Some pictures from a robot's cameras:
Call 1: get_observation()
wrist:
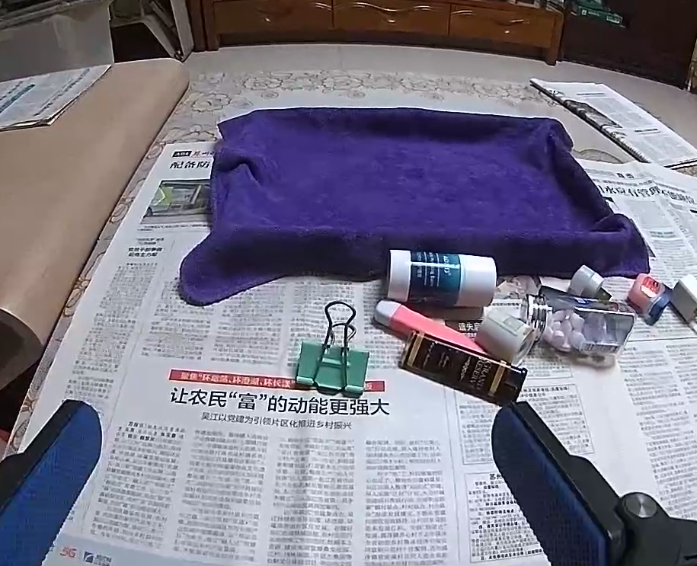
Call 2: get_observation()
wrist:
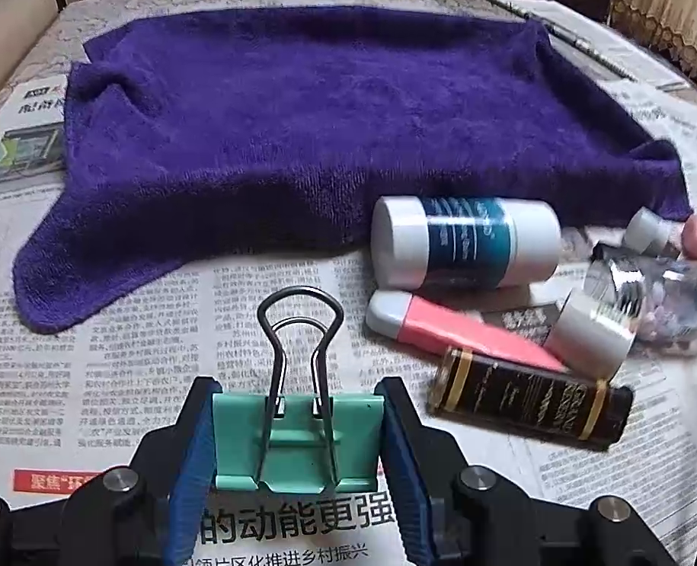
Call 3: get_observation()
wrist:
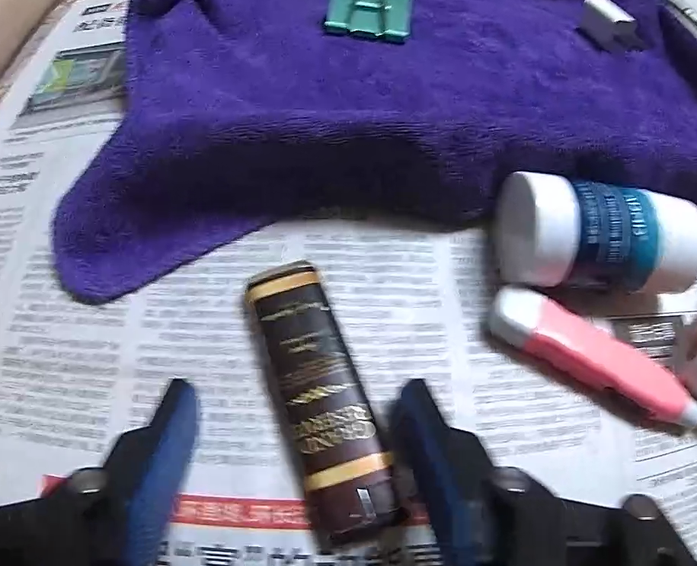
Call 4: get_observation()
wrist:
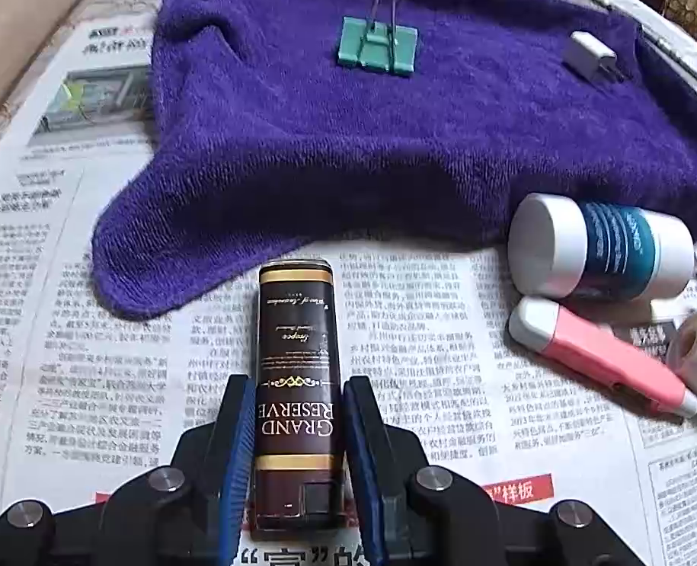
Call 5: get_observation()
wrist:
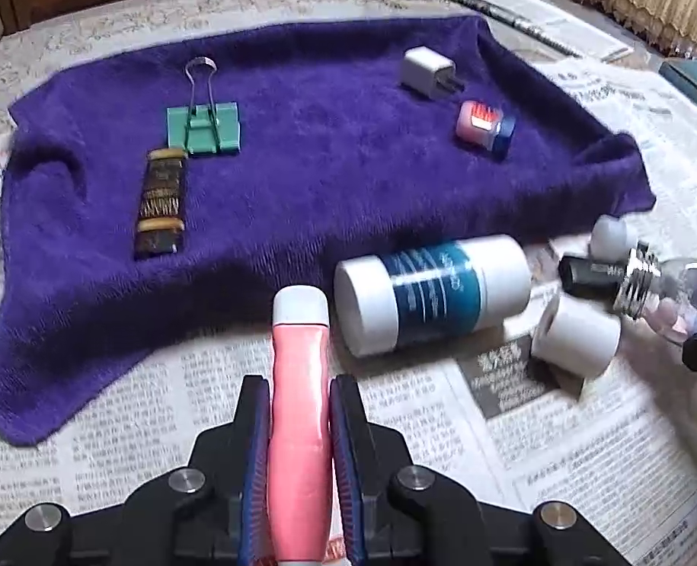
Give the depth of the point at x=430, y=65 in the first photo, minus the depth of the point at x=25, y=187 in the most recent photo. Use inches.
66.7 in
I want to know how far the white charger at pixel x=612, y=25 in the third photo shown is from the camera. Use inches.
8.9 in
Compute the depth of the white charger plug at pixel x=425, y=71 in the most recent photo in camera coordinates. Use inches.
11.7 in
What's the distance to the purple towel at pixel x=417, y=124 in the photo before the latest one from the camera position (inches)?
8.3 in
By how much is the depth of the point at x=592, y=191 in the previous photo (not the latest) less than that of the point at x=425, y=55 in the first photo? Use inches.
70.1 in
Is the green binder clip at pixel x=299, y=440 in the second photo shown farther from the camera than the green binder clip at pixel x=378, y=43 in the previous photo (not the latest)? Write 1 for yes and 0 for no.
0
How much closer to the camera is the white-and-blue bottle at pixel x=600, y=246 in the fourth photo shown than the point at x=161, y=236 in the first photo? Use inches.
9.0 in
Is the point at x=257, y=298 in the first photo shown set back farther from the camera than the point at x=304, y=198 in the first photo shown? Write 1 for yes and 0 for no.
0
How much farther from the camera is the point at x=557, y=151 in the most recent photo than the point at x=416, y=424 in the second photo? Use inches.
7.6 in
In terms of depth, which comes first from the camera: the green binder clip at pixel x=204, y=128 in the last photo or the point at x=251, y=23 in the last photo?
the green binder clip at pixel x=204, y=128 in the last photo
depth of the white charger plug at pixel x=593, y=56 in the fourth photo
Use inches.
10.3 in
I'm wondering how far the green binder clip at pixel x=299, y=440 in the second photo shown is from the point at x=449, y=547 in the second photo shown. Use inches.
2.0 in
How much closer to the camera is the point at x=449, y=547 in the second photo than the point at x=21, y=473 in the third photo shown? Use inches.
1.5 in
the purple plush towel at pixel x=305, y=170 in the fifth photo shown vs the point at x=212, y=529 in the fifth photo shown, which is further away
the purple plush towel at pixel x=305, y=170 in the fifth photo shown
